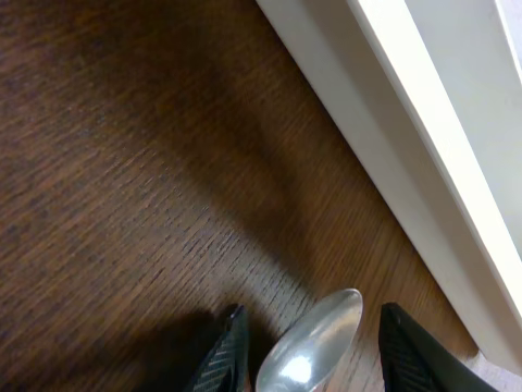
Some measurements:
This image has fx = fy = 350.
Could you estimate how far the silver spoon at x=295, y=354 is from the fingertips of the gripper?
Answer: 9 mm
